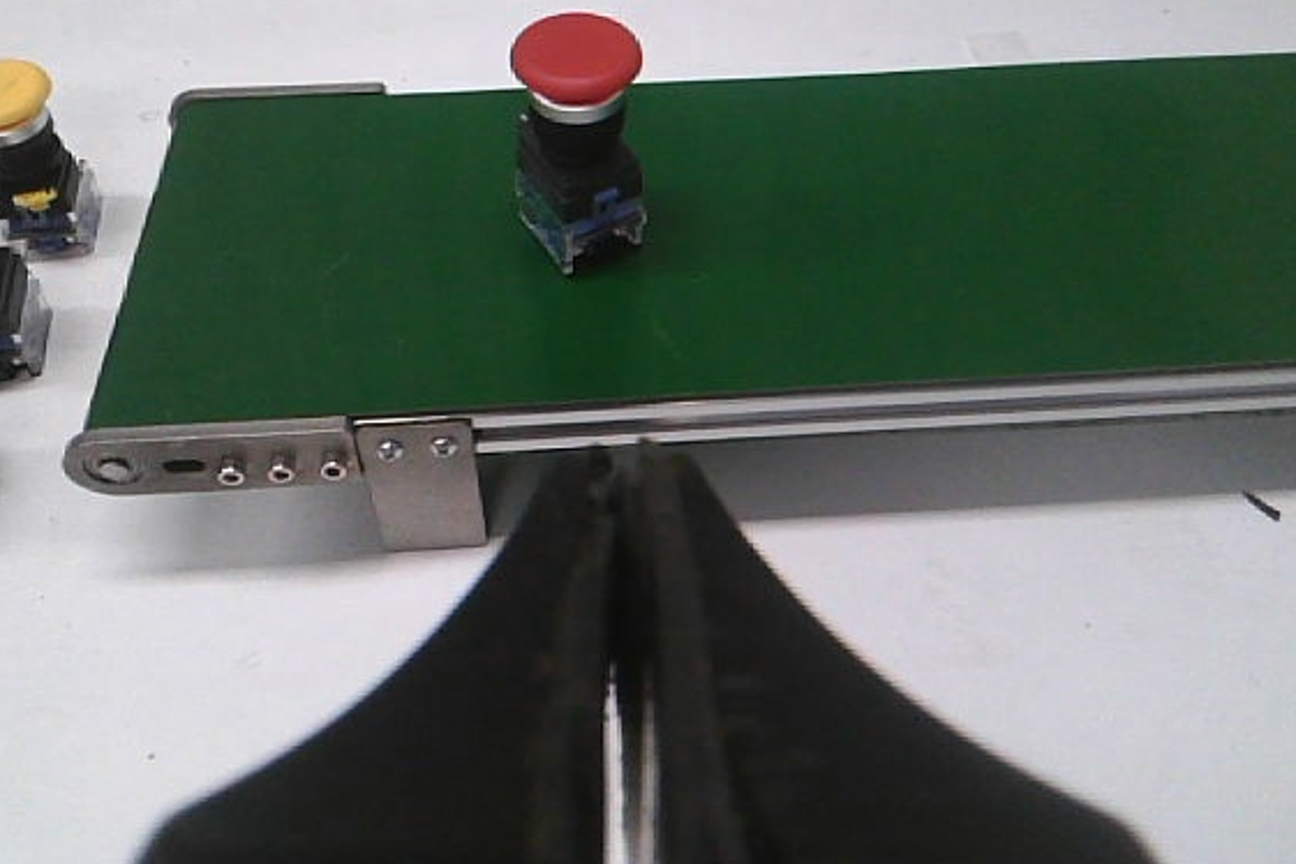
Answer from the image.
> In this wrist-camera shot, is the green conveyor belt near (1082, 218) to the right or the left of the red-capped button near (574, 56)?
right
> From what you can see on screen, is the red-capped button near (574, 56) up or down from the green conveyor belt near (1082, 218)?
up
> At a 0.02 metres opening, is the red-capped button near (574, 56) narrow enough for the gripper fingers? Answer yes or no.
no
